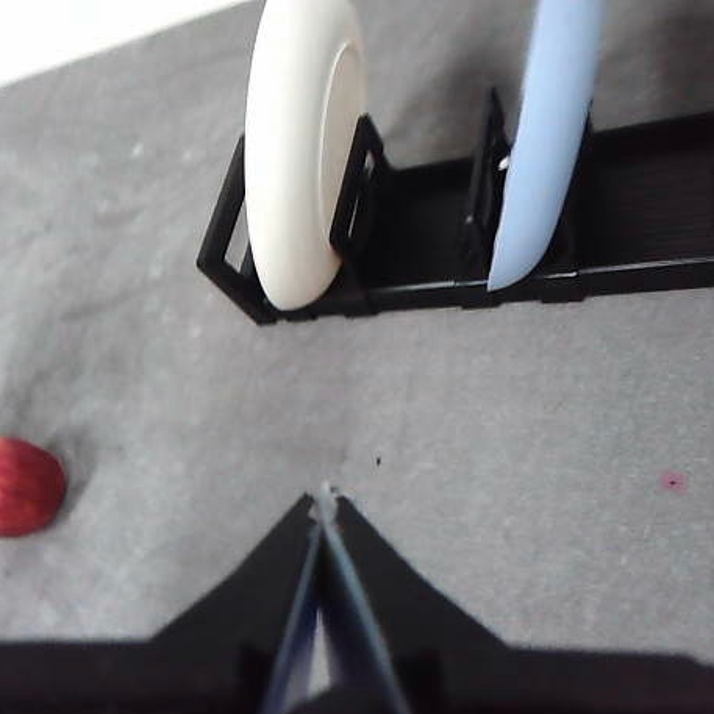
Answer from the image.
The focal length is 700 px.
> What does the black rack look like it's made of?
Probably plastic
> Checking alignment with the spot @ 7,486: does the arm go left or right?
From what I can see, left.
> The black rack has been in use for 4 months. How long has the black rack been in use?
4 months
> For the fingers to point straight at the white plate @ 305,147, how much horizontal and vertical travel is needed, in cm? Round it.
Approximately 1 centimeter to the left and 5 centimeters up.
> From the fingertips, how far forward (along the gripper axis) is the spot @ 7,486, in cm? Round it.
31 centimeters more.
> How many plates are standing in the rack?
Two plates
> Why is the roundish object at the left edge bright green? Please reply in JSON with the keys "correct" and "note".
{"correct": false, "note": "The roundish object at the left edge is red, not green."}
